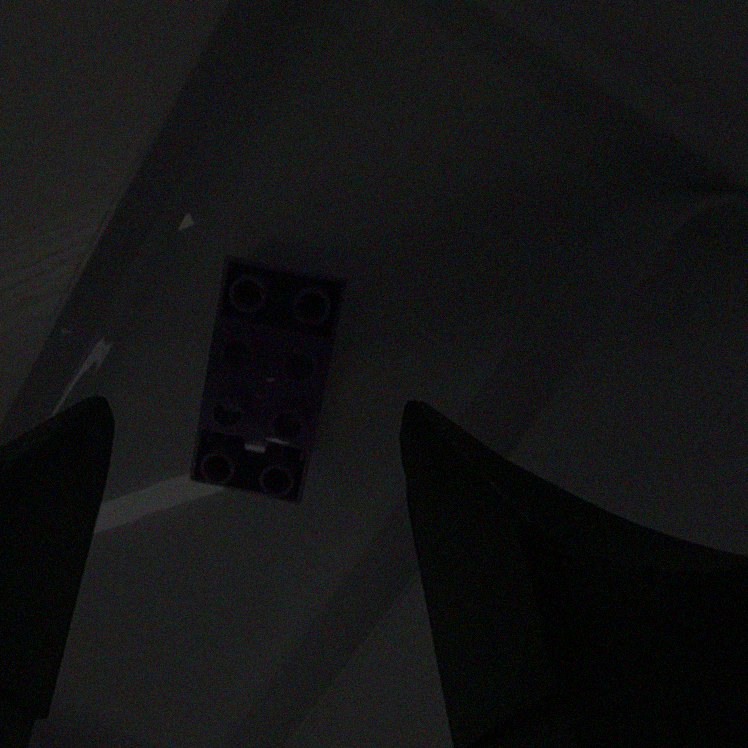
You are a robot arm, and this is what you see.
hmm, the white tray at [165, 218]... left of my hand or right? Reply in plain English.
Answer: Looks like left.
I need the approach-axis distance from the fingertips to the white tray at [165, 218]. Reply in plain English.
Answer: 60 millimetres ahead.
